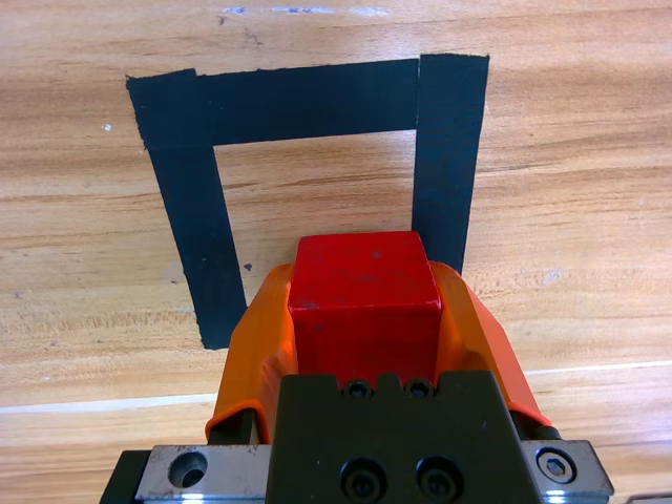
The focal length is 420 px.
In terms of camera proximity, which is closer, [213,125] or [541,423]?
[541,423]

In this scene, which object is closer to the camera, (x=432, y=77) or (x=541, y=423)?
(x=541, y=423)

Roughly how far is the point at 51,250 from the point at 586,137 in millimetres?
182

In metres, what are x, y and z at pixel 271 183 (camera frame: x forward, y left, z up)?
(0.133, 0.020, 0.023)

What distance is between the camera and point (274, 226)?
0.141 m

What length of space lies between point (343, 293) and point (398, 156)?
0.048m

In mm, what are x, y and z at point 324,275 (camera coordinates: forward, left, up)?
(122, 3, -6)

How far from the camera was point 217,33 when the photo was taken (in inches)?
4.34

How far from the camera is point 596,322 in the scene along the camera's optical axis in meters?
0.171

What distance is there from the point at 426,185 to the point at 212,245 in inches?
2.98

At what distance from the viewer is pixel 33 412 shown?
0.604 ft

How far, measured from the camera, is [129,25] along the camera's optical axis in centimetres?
10.8

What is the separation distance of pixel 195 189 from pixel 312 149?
0.131 feet

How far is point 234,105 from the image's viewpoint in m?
0.120

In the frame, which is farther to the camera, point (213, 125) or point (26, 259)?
point (26, 259)

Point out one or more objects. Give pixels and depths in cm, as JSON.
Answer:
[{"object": "small red cube", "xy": [363, 294], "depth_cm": 11.3}]

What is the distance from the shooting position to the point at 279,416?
0.070 metres

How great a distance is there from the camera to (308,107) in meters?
0.121
